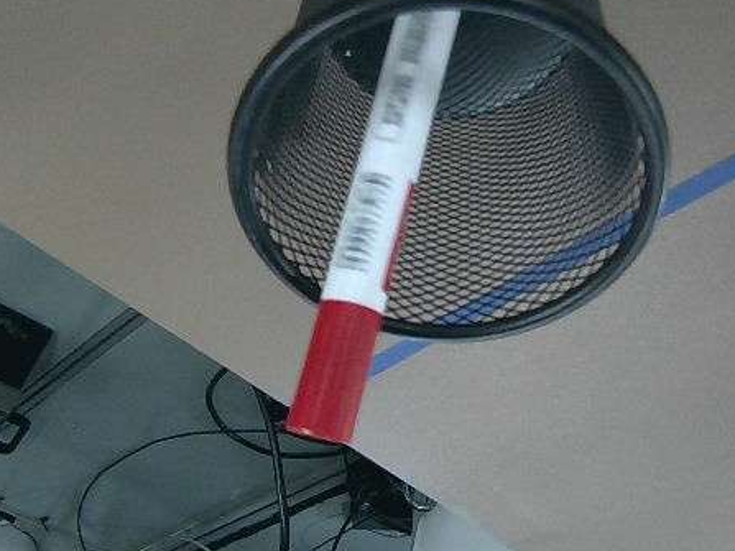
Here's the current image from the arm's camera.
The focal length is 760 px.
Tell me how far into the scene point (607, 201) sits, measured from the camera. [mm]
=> approximately 185 mm
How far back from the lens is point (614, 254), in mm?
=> approximately 177 mm
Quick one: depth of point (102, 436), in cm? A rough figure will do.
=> approximately 192 cm
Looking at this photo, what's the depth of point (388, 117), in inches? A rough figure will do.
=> approximately 6 in
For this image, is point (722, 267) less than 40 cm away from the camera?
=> yes
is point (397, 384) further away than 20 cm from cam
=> yes
